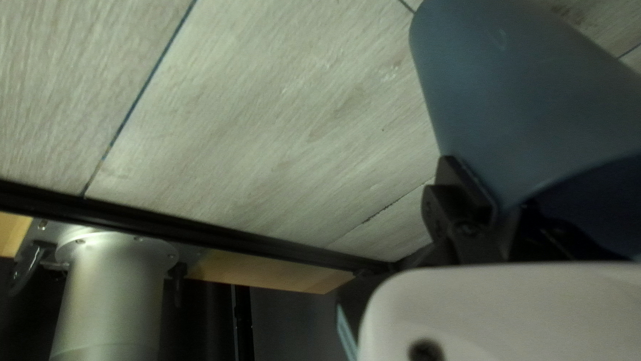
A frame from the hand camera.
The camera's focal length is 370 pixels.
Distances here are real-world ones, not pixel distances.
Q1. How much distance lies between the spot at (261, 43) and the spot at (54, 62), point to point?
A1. 13.0 centimetres

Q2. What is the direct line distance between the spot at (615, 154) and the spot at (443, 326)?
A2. 7.4 centimetres

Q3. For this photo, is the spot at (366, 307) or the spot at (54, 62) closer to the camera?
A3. the spot at (366, 307)

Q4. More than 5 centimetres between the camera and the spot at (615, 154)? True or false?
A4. true

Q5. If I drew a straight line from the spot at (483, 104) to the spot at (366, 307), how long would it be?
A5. 9.3 centimetres

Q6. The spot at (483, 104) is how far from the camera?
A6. 13.6 centimetres

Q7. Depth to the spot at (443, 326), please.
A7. 7.2 centimetres

